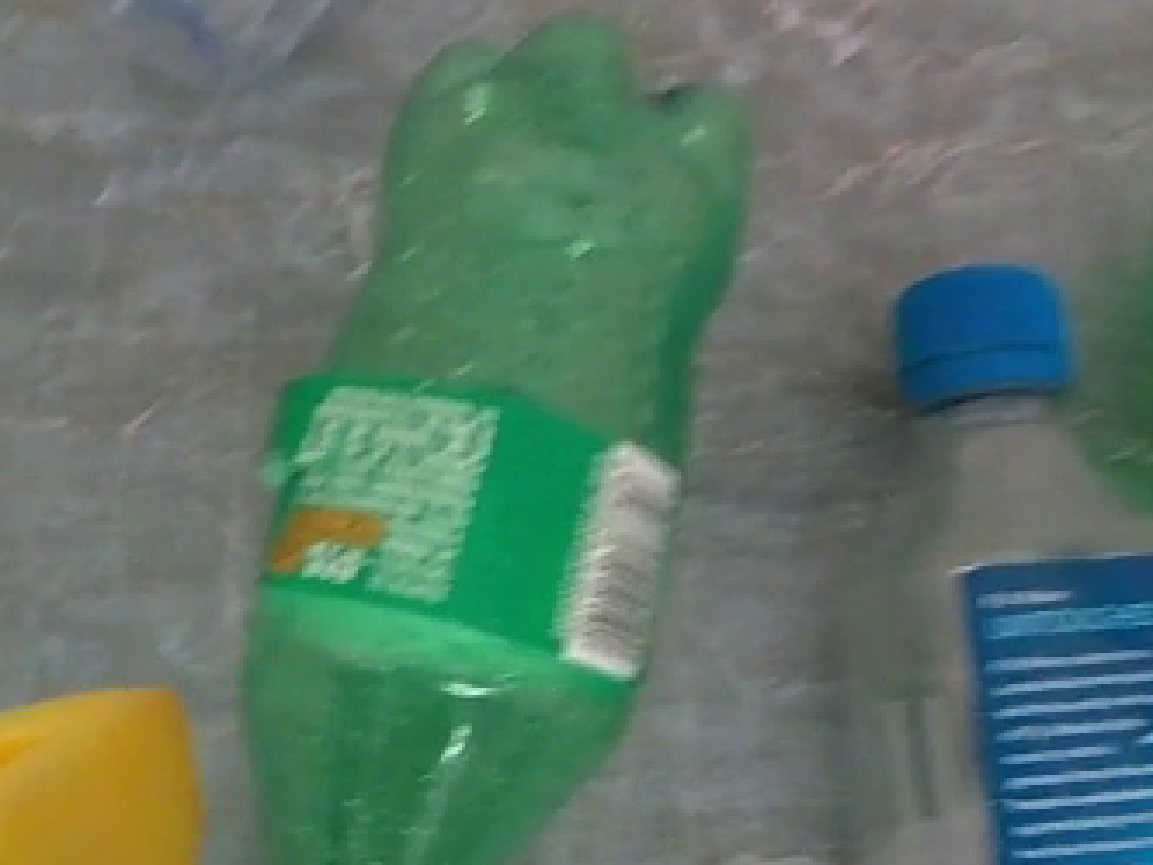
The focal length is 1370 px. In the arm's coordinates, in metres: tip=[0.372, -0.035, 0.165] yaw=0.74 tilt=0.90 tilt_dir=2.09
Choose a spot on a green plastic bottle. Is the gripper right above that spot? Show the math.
Green plastic bottle: at (487, 526)
Spot straight below the gripper: (576, 811)
Error right in the image: about -0.016 m
Error up in the image: about 0.035 m
Image right, in the arm's axes = (cos(yaw), sin(yaw)) = (cos(0.74), sin(0.74)) = (0.738, 0.674)
Image up, in the arm's axes = (-sin(yaw), cos(yaw)) = (-0.674, 0.738)
Move = error right * image right + error up * image up = -0.016 * (0.738, 0.674) + 0.035 * (-0.674, 0.738) = (-0.035, 0.015) m
New position = tip + move = (0.372, -0.035) + (-0.035, 0.015) = (0.337, -0.020) m
Distance to move = sqrt((-0.035)^2 + 0.015^2) = 0.038 m
Lined up (within 0.02 m)? 0.038 >= 0.02, so no
